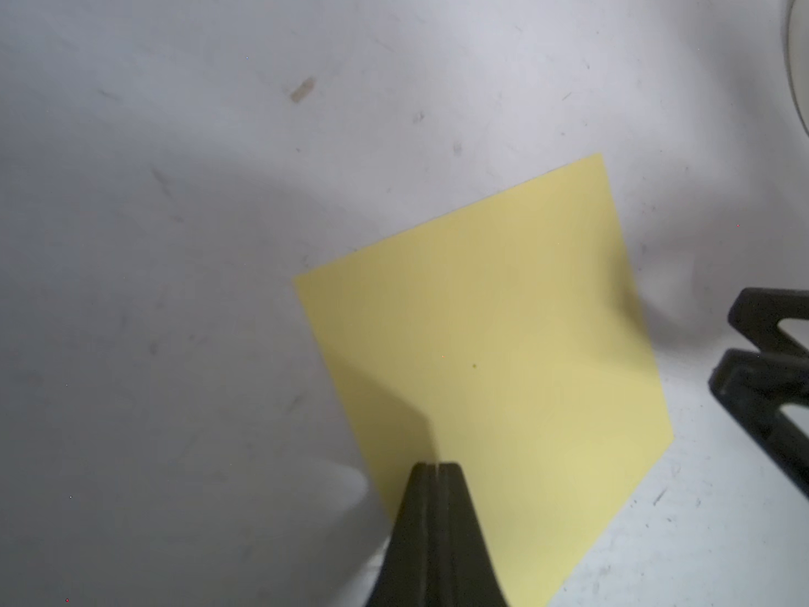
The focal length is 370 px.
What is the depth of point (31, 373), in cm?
6.2
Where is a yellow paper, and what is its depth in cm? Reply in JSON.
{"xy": [480, 333], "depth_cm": 10.7}
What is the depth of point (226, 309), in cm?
7.6
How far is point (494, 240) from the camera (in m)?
0.109
